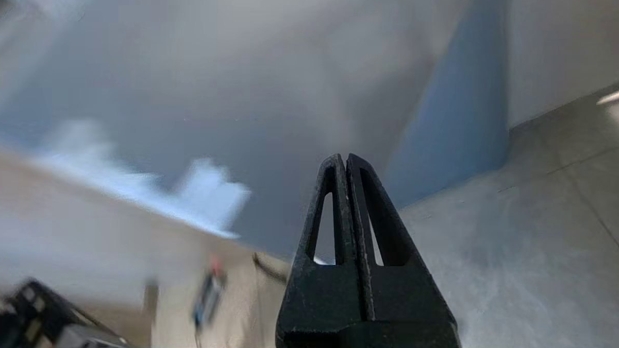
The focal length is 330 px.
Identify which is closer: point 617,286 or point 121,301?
point 617,286

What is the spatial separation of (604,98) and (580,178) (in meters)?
0.292

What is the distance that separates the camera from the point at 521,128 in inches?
46.20

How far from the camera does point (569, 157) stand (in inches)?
44.14

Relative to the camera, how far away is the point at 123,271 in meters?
1.413

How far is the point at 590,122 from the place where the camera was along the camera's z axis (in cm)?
113.8

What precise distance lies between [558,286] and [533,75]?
0.634 m

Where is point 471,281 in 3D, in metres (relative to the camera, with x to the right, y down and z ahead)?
(0.536, 0.356, 1.096)

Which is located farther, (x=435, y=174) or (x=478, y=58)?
(x=435, y=174)

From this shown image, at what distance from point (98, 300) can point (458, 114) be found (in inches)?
66.86

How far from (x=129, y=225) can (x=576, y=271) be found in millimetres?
1435

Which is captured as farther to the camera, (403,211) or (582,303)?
(403,211)

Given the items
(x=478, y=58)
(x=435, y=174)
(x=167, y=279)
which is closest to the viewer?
(x=478, y=58)

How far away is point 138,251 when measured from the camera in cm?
131.9

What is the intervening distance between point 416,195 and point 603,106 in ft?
2.339

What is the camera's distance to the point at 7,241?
42.77 inches

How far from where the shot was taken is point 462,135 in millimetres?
965

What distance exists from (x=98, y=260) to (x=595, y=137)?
1.856 metres

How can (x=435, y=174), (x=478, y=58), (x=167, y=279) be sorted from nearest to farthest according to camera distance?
(x=478, y=58) → (x=435, y=174) → (x=167, y=279)

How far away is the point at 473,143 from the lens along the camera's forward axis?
1.009 m

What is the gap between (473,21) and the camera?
2.154ft

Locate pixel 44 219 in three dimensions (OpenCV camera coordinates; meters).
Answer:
(-0.813, 0.140, 1.040)

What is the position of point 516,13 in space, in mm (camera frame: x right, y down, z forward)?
(475, -368, 754)
